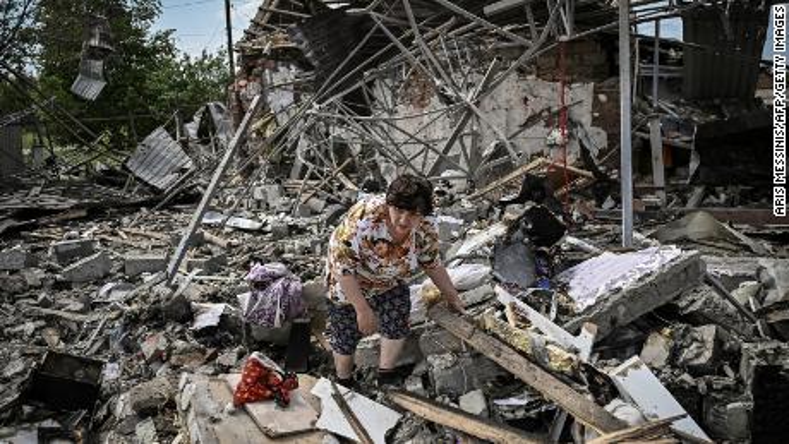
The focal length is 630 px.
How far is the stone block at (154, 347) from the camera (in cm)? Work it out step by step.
Endpoints: (139, 346), (169, 346)
True size ≈ 22.6 cm
Size in pixels = 169 − 139 = 30 px
Depth = focal length × true size ÷ size in pixels = 630 × 22.6 ÷ 30 = 474.6 cm
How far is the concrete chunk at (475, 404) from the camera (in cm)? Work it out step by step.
Endpoints: (458, 402), (487, 402)
True size ≈ 16.4 cm
Size in pixels = 487 − 458 = 29 px
Depth = focal length × true size ÷ size in pixels = 630 × 16.4 ÷ 29 = 356.3 cm
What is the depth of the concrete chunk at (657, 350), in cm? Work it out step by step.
Endpoints: (662, 334), (649, 366)
True size ≈ 22.1 cm
Size in pixels = √((662 − 649)² + (366 − 334)²) = 35 px
Depth = focal length × true size ÷ size in pixels = 630 × 22.1 ÷ 35 = 397.8 cm
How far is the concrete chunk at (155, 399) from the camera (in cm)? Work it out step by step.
Endpoints: (129, 394), (174, 394)
True size ≈ 29.3 cm
Size in pixels = 174 − 129 = 45 px
Depth = focal length × true size ÷ size in pixels = 630 × 29.3 ÷ 45 = 410.2 cm
